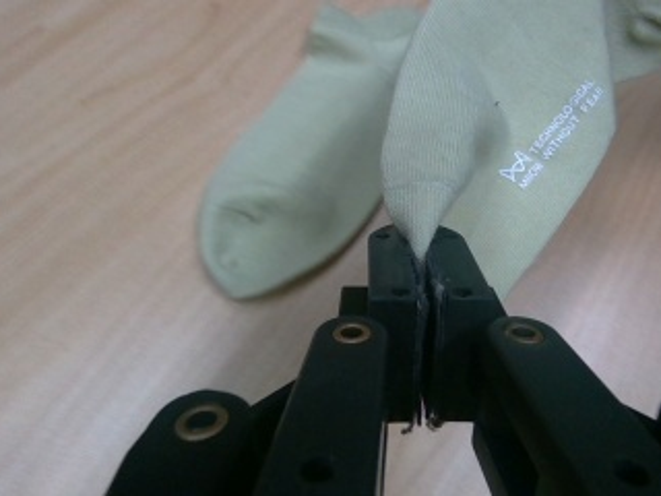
Depth reading at pixel (x=149, y=114)? Answer: 237 mm
depth of pixel (x=36, y=368) relative to pixel (x=626, y=32), how much more Answer: 25 mm
Is pixel (x=160, y=36) at less than 400 mm from the camera? Answer: yes
Which is farther from the spot the photo was taken from, pixel (x=32, y=100) or pixel (x=201, y=273)? Answer: pixel (x=32, y=100)
Not the pixel distance, the real one: how far is pixel (x=600, y=201) from pixel (x=201, y=273)? Answer: 195 mm
Work out how far pixel (x=600, y=201) is from the camera's viewpoint. Answer: 214 mm
